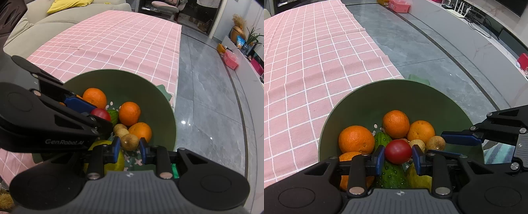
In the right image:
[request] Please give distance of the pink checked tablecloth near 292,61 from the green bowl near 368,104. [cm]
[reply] Approximately 27.9 cm.
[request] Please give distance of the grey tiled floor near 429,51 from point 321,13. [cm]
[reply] Approximately 91.6 cm.
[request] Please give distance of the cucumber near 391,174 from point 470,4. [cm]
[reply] Approximately 177.3 cm.
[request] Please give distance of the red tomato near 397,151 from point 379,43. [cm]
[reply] Approximately 112.9 cm.
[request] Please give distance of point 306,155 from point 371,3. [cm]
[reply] Approximately 232.5 cm.
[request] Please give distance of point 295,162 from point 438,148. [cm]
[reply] Approximately 21.4 cm.
